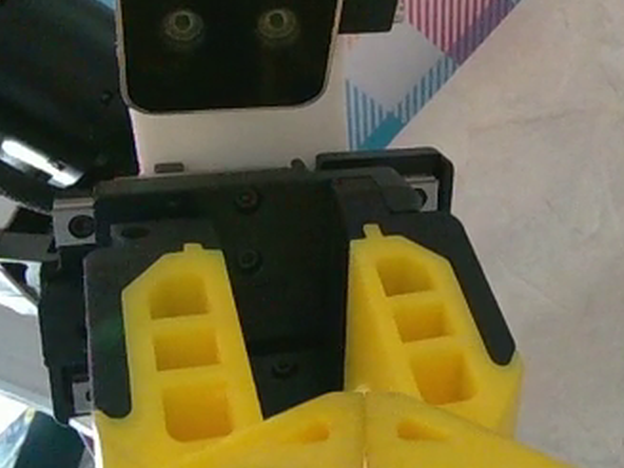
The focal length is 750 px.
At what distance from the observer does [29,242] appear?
0.300 metres

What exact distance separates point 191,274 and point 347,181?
0.045 metres

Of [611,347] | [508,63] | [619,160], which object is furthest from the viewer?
[508,63]

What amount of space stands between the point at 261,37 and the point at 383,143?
691 mm

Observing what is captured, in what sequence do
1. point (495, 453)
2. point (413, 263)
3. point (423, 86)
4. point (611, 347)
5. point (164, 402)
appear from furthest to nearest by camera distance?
point (423, 86)
point (611, 347)
point (413, 263)
point (164, 402)
point (495, 453)

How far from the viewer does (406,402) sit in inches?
3.44

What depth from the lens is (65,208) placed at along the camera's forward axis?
6.63 inches

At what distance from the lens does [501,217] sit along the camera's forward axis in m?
0.567

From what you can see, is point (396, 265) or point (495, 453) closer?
point (495, 453)

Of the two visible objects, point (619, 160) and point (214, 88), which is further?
point (619, 160)

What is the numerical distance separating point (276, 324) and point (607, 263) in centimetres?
35.7

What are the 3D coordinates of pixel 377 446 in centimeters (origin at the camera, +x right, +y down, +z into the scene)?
(0.7, 2.1, 7.7)

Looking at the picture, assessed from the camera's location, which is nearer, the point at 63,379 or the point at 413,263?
the point at 413,263

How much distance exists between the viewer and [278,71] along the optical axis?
0.156 meters

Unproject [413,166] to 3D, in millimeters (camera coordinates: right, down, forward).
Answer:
(26, -17, 187)

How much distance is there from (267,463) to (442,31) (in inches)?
29.30

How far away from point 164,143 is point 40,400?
357 millimetres

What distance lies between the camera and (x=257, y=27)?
14.6 centimetres

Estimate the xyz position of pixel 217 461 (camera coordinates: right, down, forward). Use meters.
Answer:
(-0.009, 0.022, 0.076)

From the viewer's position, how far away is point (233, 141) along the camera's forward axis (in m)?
0.171

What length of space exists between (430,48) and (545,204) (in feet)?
0.978

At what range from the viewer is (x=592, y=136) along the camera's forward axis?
0.534 m

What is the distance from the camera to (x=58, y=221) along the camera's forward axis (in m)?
0.168
